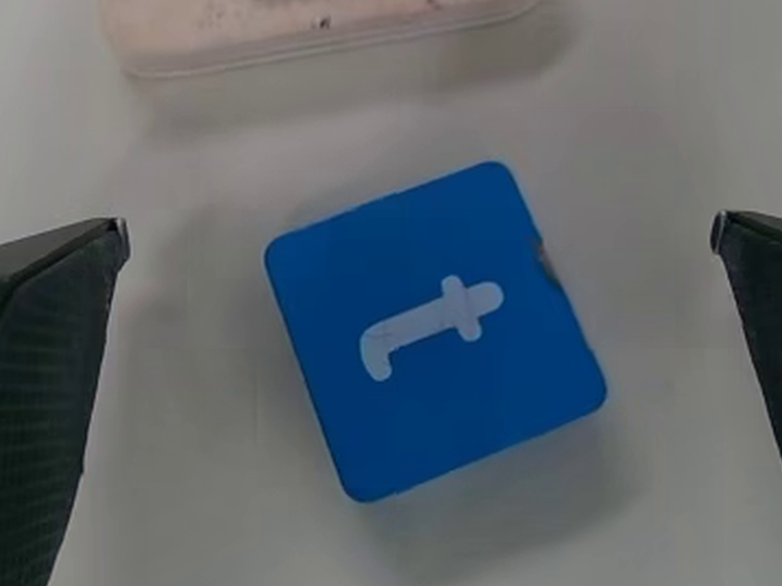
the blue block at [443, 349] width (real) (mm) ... 30
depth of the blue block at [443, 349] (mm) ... 95
